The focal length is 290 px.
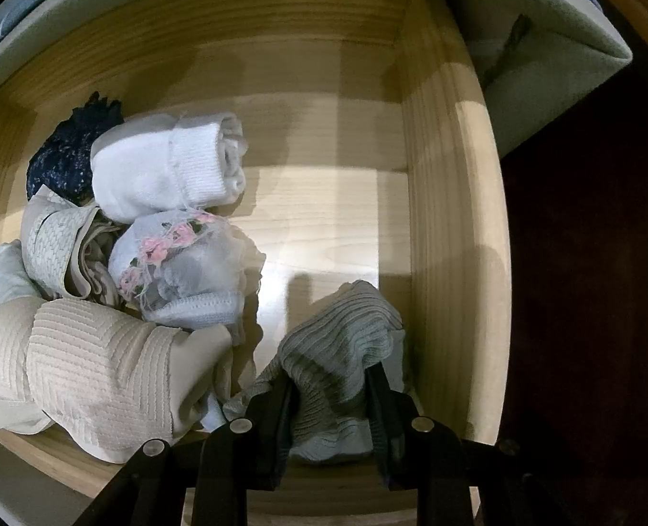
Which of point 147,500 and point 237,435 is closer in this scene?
point 147,500

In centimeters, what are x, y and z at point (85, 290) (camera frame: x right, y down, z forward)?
(-13.2, 1.1, 12.4)

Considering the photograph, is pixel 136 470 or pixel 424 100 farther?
pixel 424 100

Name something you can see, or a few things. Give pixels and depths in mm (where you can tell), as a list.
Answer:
- wooden drawer (448, 209)
- grey-green ribbed underwear (337, 347): 102 mm

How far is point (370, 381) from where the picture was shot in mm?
96

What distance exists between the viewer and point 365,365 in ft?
0.34

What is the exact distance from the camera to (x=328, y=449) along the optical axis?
0.10 meters

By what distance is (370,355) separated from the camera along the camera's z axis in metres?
0.10

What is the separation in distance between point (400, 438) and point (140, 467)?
0.07m

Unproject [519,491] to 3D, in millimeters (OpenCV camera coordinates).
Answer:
(44, 50, 40)

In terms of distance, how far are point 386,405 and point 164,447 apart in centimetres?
6.6

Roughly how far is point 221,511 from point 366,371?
7.2 cm

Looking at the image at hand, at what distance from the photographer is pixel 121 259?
0.414ft

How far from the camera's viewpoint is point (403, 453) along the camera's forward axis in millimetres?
63

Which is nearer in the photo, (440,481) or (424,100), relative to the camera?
(440,481)

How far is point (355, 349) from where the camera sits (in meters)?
0.10

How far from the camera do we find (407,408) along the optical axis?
0.08 meters

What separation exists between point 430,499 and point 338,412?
0.06 meters
